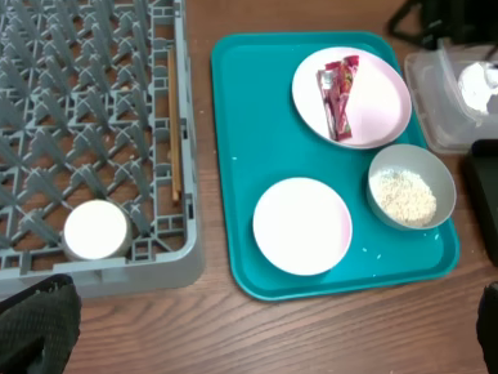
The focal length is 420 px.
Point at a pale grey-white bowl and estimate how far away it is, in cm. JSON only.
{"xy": [398, 156], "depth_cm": 58.7}
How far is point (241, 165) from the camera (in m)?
0.58
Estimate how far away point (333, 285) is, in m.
0.52
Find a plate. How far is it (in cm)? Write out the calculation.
Position in the image: (377, 110)
Opposite edges: (294, 97), (409, 97)
Apparent size = 409 − 294 = 115 px
Physical size ≈ 18.3 cm
Depth = focal length × physical size ÷ apparent size = 420 × 18.3 ÷ 115 = 66.8 cm
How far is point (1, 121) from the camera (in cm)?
54.2
